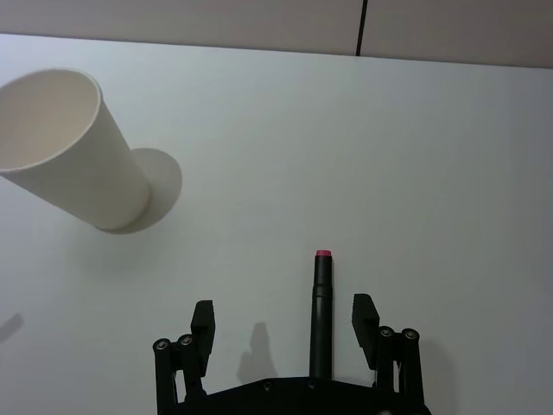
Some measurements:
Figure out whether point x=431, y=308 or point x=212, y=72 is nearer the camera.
point x=431, y=308
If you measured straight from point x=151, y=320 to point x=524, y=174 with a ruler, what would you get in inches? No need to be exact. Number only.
13
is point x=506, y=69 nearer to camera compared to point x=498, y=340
nope
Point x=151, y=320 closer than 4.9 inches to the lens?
nope
